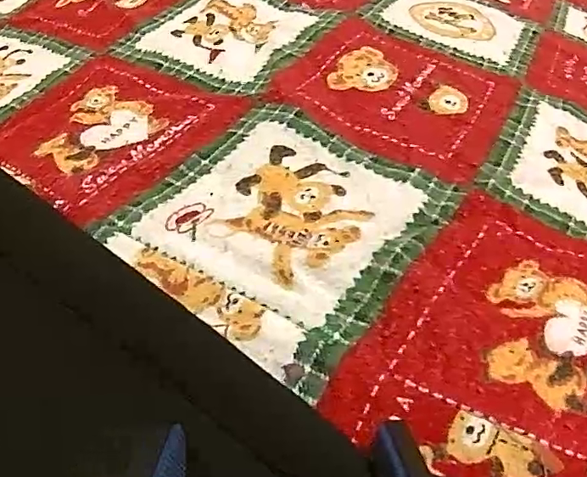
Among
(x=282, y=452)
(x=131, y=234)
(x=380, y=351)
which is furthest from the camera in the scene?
(x=131, y=234)

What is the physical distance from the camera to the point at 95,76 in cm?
23.1

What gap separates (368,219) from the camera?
171 mm

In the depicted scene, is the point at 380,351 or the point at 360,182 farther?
the point at 360,182

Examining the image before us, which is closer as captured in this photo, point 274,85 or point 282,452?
point 282,452

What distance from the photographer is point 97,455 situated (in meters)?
0.112

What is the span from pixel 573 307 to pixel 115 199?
15.8 cm

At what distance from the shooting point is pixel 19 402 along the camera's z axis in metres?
0.119

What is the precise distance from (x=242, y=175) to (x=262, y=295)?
0.053 m

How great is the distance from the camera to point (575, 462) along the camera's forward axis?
0.114 m

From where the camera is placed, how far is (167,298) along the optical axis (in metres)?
0.137

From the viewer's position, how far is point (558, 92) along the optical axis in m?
0.235

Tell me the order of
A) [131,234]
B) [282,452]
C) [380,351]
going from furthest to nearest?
1. [131,234]
2. [380,351]
3. [282,452]

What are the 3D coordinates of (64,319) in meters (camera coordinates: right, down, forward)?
(-0.065, 0.022, 0.137)

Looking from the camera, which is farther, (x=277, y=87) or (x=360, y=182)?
(x=277, y=87)

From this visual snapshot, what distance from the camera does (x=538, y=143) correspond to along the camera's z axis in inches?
8.01

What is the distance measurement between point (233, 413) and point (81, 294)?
58mm

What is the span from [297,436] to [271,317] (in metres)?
0.041

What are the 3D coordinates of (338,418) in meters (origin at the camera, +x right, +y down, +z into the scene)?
(0.012, 0.045, 0.125)

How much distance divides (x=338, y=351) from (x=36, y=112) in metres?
0.174

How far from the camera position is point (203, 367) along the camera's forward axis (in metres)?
0.126

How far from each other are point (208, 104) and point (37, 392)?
137 millimetres

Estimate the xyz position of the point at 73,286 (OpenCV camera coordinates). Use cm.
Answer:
(-6.4, 1.3, 14.3)
